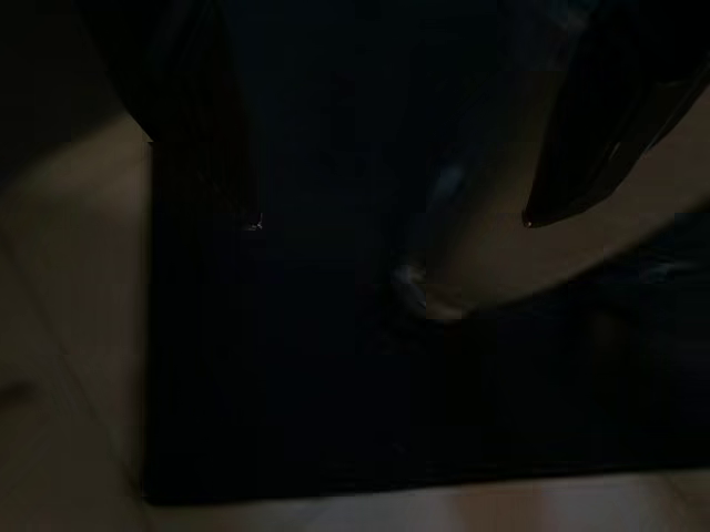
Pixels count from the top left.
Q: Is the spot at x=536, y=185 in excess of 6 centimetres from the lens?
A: yep
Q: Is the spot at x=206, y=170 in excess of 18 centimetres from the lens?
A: nope
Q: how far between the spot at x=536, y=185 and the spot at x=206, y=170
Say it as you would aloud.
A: seven centimetres
